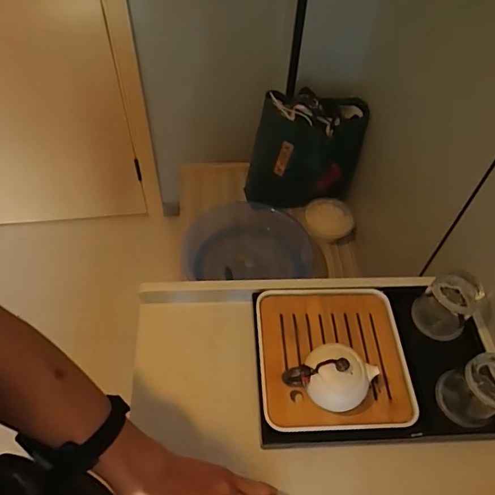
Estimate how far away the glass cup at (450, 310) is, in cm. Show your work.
Endpoints: (414, 325), (482, 285)
True span ≈ 11.4 cm
Apparent span = √((482 − 414)² + (325 − 285)²) = 79 px
Focal length ≈ 440 px
Distance from the camera = focal length × true span / apparent span = 440 × 11.4 / 79 = 63.5 cm
